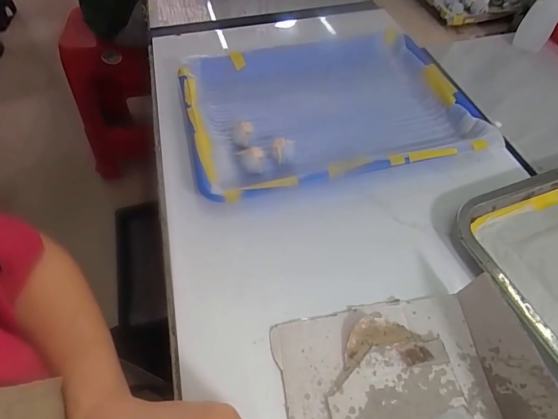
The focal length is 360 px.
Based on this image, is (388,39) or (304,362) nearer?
(304,362)

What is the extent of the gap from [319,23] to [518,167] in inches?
17.28

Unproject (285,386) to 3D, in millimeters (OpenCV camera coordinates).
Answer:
(5, 136, 276)

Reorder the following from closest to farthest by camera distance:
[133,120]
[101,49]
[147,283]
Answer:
[101,49] < [147,283] < [133,120]

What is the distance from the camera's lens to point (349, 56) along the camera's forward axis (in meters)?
0.491

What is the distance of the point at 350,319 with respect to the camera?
30.5cm

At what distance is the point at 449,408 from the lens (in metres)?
0.265

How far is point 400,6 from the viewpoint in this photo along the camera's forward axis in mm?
740

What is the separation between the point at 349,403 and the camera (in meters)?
0.266

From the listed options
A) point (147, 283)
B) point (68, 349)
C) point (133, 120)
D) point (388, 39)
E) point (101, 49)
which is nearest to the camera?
point (68, 349)

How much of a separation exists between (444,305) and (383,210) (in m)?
0.107

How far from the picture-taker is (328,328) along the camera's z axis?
0.989ft

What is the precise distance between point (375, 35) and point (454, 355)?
0.442m

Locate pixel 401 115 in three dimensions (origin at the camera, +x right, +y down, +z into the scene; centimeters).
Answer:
(16.0, -12.3, 46.9)

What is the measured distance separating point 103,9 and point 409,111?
980mm

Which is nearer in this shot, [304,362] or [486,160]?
[304,362]

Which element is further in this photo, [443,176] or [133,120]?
[133,120]

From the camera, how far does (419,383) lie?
0.275 m

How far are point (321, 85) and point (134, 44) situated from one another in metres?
0.808

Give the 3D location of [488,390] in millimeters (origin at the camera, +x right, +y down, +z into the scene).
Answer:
(160, 138, 274)

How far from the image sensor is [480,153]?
0.402 meters

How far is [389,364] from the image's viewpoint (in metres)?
0.283

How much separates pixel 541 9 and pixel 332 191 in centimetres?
46.1
